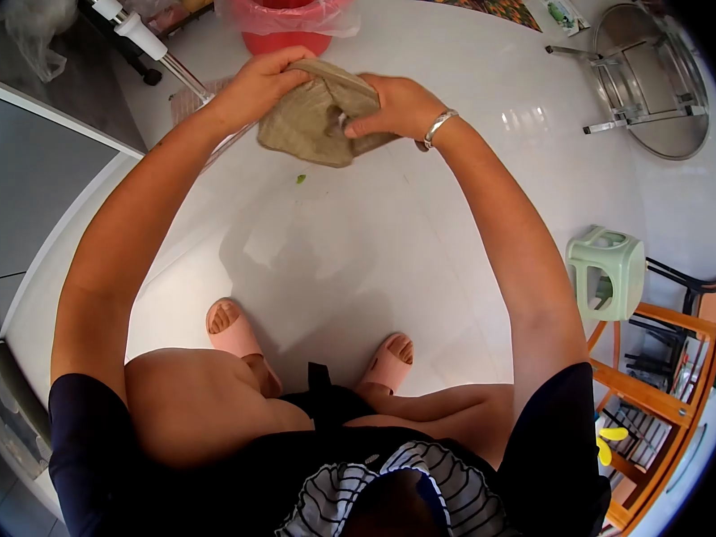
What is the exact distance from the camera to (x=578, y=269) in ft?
2.352

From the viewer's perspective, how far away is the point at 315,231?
1.033 metres

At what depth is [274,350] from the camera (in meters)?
0.547

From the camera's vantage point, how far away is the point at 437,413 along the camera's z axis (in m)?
0.345

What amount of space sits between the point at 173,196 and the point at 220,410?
20.0 centimetres

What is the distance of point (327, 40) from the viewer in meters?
0.455

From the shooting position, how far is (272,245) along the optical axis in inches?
47.70

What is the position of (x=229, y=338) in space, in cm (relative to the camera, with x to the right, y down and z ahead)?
(-24.9, 13.9, 48.8)

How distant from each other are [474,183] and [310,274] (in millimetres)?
1011

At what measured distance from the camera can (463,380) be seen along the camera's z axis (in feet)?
4.616

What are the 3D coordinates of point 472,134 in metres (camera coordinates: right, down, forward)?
(0.120, -0.135, 0.240)

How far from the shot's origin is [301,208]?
3.342 ft

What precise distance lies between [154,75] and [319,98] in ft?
1.659

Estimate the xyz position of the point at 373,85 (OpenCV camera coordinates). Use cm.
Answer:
(2.3, -21.1, 26.9)

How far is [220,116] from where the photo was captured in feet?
0.677
